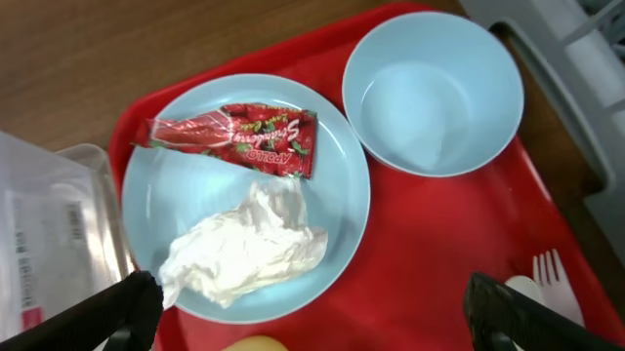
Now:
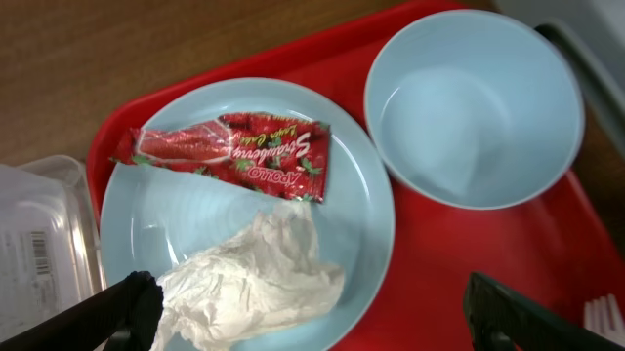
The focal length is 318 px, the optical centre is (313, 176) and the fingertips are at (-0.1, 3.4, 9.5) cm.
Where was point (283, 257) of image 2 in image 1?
[274, 216]
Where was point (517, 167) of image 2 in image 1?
[474, 141]
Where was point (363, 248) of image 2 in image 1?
[345, 216]
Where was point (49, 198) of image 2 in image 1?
[78, 180]
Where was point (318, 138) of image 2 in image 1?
[306, 124]
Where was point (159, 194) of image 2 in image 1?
[171, 173]
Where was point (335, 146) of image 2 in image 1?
[321, 131]
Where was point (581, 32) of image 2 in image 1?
[526, 29]
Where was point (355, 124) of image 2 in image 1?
[338, 111]
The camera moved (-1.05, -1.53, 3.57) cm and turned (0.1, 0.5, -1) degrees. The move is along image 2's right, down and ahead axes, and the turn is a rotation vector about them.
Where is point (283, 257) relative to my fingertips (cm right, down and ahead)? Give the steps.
Same point in image 1: (274, 216)
Lens distortion: small
With the camera's turn undone = (274, 216) rotated by (-0.1, -0.5, 1) degrees = (270, 216)
Parallax in y = 216 - 257 = -41 px
Pixels from centre = 216 - 176 = 40 px
Depth = (focal length * move down - pixels from centre * move ahead) / parallax = (318 * (-1.53) - 40 * 3.57) / (-41) = (-486.54 - 142.8) / (-41) = -629.34 / (-41) = 15.3 cm
Right of the camera = (x - centre x) * depth / focal length = (283 - 313) * 15.3 / 318 = -1.4 cm
Down from the camera = (y - centre y) * depth / focal length = (257 - 176) * 15.3 / 318 = 3.9 cm
From the fingertips = (right, down, depth) - fingertips = (-1.4, 3.9, 15.3) - (-0.1, 3.4, 9.5) = (-1.3, 0.5, 5.8) cm
Would the fingertips close on that exact spot? no
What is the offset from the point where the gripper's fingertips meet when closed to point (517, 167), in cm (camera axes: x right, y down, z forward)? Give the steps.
Same point in image 1: (474, 141)
Lens distortion: small
With the camera's turn undone = (474, 141) rotated by (-0.1, -0.5, 1) degrees = (471, 144)
Parallax in x = 471 - 517 = -46 px
Pixels from centre = 471 - 313 = 158 px
Depth = (focal length * move right - pixels from centre * move ahead) / parallax = (318 * (-1.05) - 158 * 3.57) / (-46) = (-333.9 - 564.06) / (-46) = -897.96 / (-46) = 19.5 cm
Right of the camera ~ 12.7 cm
Down from the camera ~ -0.6 cm
From the fingertips = (right, down, depth) - fingertips = (12.7, -0.6, 19.5) - (-0.1, 3.4, 9.5) = (12.8, -4.0, 10.0) cm
Would the fingertips close on that exact spot? no
